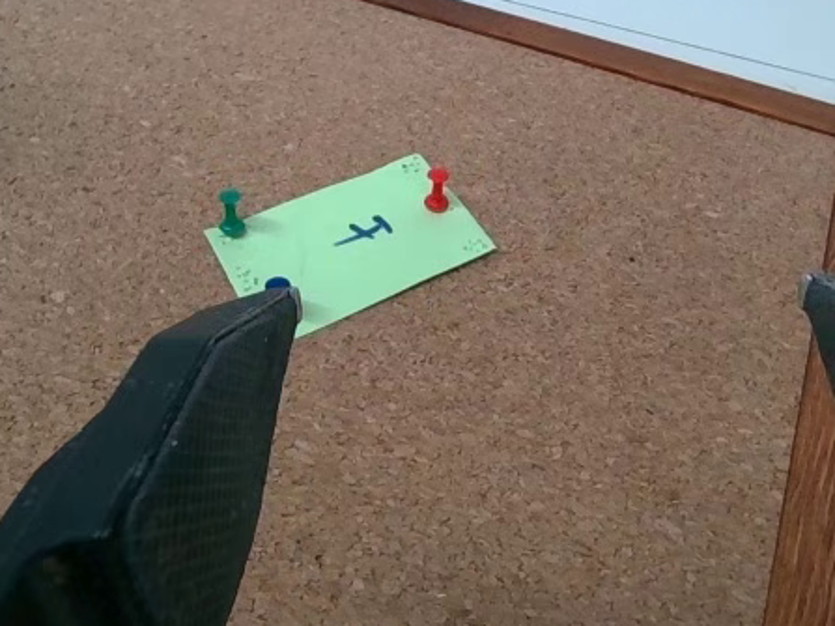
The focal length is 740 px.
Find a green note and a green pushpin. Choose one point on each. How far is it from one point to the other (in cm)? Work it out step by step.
Green note: at (355, 240), depth ~ 22.3 cm
Green pushpin: at (232, 225), depth ~ 22.1 cm
Offset in the image plane ~ 3.7 cm
Depth offset = 22.3 - 22.1 = 0.2 cm
Distance = sqrt(offset in the image plane**2 + depth offset**2) = sqrt(3.7**2 + 0.2**2) = 3.7 cm
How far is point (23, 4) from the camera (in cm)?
30.5
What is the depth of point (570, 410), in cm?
18.7
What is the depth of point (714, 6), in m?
0.349
